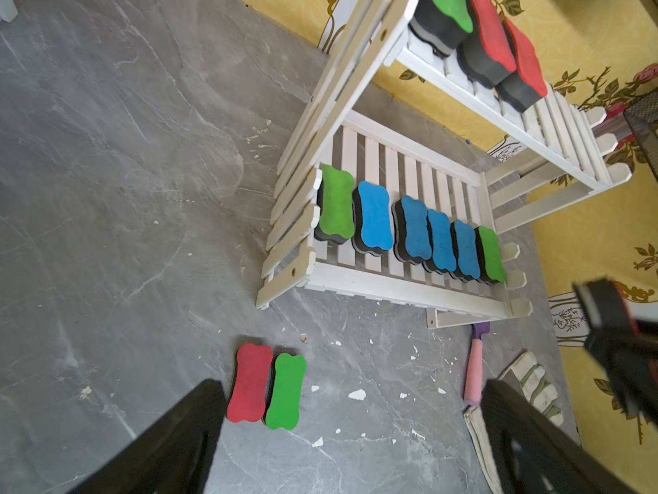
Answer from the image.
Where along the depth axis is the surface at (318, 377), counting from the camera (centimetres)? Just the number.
35.8
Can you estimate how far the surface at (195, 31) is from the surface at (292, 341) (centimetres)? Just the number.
46.6
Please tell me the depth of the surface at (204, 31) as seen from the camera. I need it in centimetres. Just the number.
44.4
